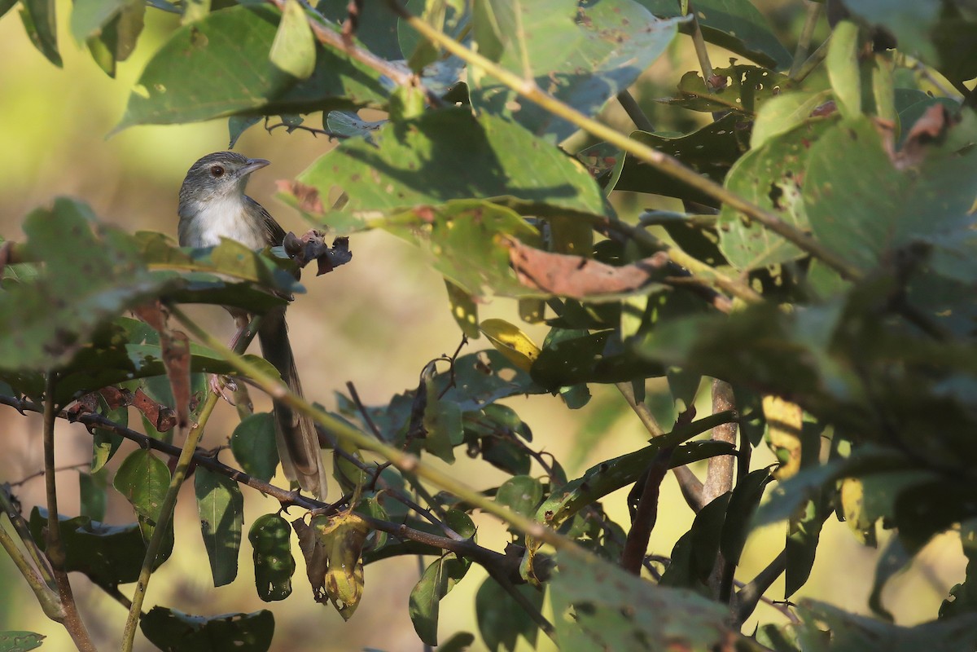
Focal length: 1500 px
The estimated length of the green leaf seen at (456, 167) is 112 mm.
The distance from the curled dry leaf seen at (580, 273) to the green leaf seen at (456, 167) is 71 mm.
